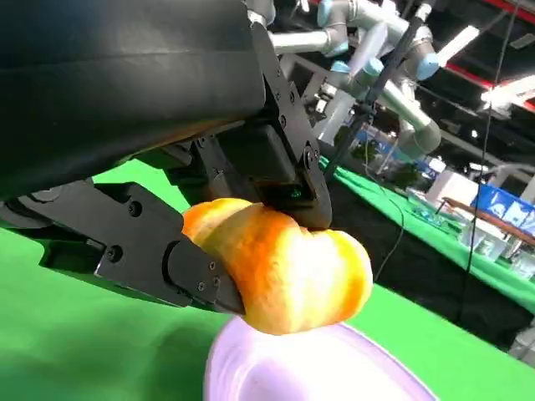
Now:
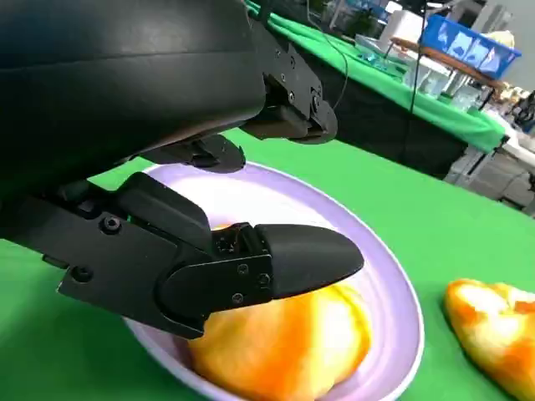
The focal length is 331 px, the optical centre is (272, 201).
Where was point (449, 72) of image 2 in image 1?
[505, 237]
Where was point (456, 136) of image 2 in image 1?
[518, 303]
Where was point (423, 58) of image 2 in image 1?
[478, 220]
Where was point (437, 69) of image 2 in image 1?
[494, 234]
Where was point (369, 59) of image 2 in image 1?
[424, 215]
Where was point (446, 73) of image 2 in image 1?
[503, 238]
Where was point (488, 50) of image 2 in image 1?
out of view
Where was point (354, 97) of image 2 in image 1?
[409, 249]
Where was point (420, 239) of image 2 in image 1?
out of view
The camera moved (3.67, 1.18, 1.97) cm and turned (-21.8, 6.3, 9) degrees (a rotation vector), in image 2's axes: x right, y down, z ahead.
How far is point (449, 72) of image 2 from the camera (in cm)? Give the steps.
Same point in image 1: (505, 237)
Lens distortion: small
Corrected for the turn = (505, 237) rotated by (21.8, -6.3, -9) degrees = (457, 77)
Parallax in x = 457 - 449 = 8 px, too small to triangulate
Estimated depth ≈ 82.6 cm
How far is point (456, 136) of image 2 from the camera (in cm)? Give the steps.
Same point in image 1: (518, 303)
Lens distortion: small
Corrected for the turn = (518, 303) rotated by (21.8, -6.3, -9) degrees = (463, 139)
Parallax in x = 463 - 456 = 7 px, too small to triangulate
Estimated depth ≈ 82.0 cm
